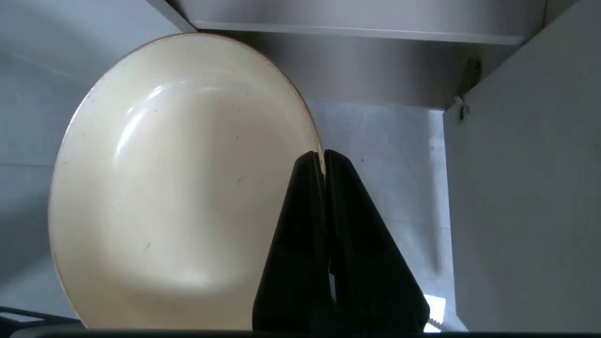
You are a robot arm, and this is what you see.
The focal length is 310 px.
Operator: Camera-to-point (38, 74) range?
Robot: 23.6 inches
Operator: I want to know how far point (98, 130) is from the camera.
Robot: 6.3 inches
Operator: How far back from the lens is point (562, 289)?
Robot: 10.1 inches
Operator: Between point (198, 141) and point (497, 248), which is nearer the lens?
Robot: point (198, 141)
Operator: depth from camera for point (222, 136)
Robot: 6.3 inches
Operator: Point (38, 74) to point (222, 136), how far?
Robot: 26.3 inches
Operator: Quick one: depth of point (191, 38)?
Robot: 5.7 inches
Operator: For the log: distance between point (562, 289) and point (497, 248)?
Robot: 4.9 inches
